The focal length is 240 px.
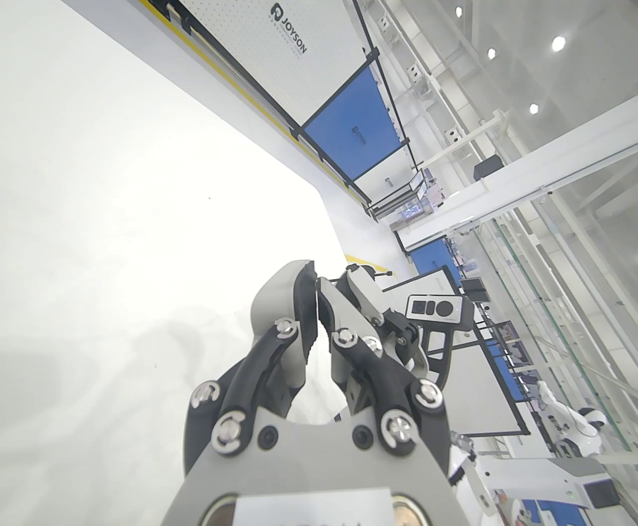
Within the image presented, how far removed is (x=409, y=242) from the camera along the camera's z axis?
3.564m

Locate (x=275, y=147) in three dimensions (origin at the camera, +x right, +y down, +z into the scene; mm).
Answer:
(-335, -1114, 1911)

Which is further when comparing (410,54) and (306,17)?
(410,54)

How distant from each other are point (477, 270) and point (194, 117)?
4.493 metres

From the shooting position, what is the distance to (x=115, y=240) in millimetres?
214

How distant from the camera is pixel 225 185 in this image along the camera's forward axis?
0.371 meters

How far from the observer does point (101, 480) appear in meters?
0.145

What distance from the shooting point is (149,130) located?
0.293 m

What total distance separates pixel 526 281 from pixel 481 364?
3802 millimetres

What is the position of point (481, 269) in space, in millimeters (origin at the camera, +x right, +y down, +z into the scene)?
(2775, -148, 3743)

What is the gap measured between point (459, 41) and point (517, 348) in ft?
17.290

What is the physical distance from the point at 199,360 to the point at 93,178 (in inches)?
8.23

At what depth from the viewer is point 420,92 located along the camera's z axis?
4.000 metres

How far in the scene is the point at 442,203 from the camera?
10.494 feet

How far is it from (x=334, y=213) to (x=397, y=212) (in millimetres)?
1918

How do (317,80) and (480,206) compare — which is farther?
(480,206)

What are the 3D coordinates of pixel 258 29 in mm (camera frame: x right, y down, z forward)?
(-400, -1748, 1546)

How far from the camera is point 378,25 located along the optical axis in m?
4.133

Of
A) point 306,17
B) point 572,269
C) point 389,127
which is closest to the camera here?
point 306,17

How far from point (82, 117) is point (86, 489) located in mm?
335

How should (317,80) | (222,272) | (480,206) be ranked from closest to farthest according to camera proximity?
(222,272) → (317,80) → (480,206)

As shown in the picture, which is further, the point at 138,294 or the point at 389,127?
the point at 389,127

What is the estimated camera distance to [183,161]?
321 millimetres
